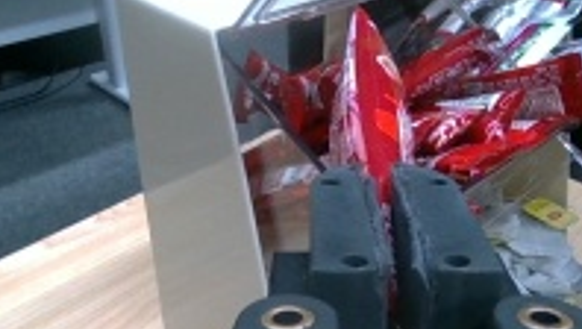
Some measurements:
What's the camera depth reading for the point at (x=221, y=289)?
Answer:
Around 0.284 m.
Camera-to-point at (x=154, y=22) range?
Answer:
The depth is 0.239 m.
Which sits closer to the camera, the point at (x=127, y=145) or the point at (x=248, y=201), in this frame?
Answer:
It looks like the point at (x=248, y=201) is nearer.
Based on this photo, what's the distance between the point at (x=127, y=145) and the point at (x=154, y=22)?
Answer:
Roughly 1.667 m.
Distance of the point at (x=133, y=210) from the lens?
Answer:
The camera is 0.540 m from the point at (x=133, y=210).
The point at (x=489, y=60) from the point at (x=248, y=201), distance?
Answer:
~0.123 m
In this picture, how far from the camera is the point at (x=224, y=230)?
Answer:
Close to 0.262 m.
